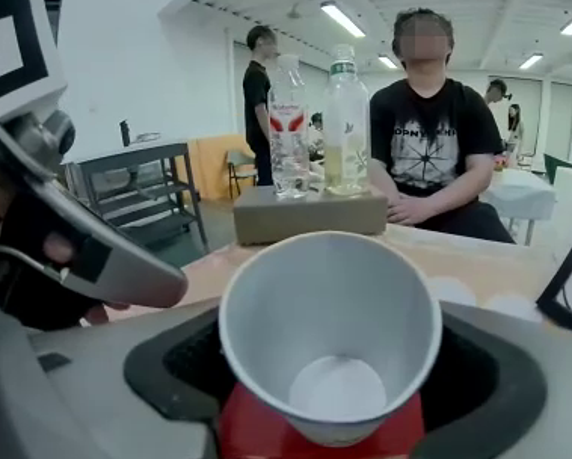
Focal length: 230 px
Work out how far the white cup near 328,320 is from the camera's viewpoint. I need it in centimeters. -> 12.4 centimeters from the camera.
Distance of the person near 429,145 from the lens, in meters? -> I'd say 0.591 meters.
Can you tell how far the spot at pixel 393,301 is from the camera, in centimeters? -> It's roughly 10.1 centimeters from the lens.
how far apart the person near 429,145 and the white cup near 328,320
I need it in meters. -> It comes to 0.703 meters.
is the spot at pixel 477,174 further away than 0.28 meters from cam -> Yep.
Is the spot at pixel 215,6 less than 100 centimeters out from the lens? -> Nope.
